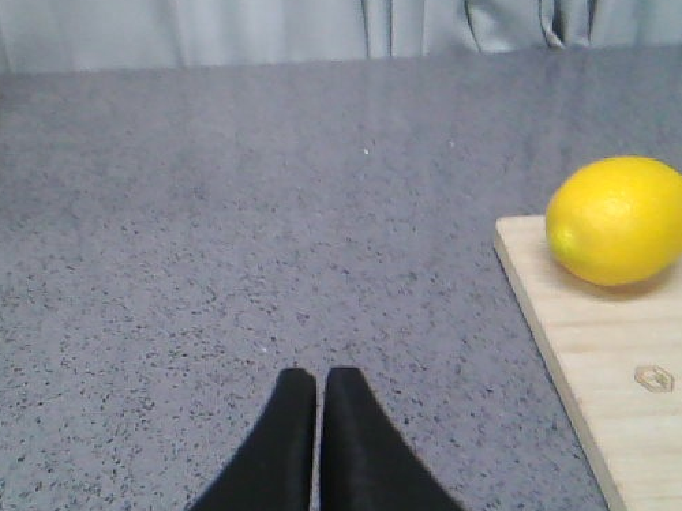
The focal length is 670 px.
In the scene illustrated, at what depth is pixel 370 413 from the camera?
96 millimetres

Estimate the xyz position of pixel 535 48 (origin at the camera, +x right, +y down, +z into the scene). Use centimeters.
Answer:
(20.6, -22.0, 71.5)

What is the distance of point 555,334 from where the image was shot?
0.350 metres

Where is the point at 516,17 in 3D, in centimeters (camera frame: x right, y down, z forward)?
(18.0, -24.6, 69.2)

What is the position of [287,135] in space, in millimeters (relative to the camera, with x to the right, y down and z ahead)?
(-47, -104, 577)

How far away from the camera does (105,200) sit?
0.500m

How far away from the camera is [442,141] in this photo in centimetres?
56.3

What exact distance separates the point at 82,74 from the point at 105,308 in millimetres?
396

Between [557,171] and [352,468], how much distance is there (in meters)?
0.473

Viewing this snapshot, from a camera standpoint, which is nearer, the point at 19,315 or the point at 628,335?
the point at 628,335

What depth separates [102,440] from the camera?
1.066 feet

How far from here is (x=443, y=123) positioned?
1.928 feet

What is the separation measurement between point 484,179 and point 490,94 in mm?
156

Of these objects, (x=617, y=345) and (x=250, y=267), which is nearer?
(x=617, y=345)

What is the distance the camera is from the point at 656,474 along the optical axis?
28.4cm

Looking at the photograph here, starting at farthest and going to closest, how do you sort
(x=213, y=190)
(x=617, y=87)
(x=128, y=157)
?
(x=617, y=87)
(x=128, y=157)
(x=213, y=190)

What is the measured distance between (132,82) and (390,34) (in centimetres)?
27.2

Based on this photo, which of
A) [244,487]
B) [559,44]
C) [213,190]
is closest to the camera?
[244,487]

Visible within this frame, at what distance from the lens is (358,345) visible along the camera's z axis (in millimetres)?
372

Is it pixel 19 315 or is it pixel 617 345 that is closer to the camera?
pixel 617 345

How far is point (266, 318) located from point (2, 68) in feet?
1.638

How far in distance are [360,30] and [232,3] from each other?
0.135 meters

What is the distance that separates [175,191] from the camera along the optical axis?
0.508 meters
